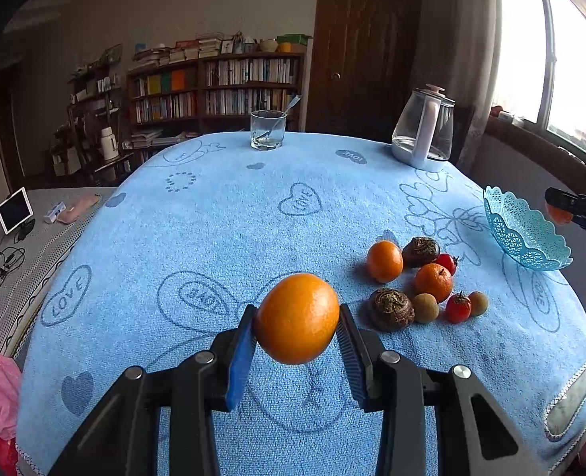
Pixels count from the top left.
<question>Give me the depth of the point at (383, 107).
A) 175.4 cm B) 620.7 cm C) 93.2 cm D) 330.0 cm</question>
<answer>A) 175.4 cm</answer>
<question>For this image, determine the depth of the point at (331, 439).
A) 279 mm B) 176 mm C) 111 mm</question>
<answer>C) 111 mm</answer>
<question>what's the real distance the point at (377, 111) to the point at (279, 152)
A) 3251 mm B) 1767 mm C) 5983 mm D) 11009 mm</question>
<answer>B) 1767 mm</answer>
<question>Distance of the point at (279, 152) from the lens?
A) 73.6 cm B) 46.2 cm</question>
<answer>B) 46.2 cm</answer>
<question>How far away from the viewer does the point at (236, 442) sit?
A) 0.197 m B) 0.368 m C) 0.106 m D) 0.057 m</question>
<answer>C) 0.106 m</answer>
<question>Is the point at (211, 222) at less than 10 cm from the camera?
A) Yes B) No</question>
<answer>B) No</answer>
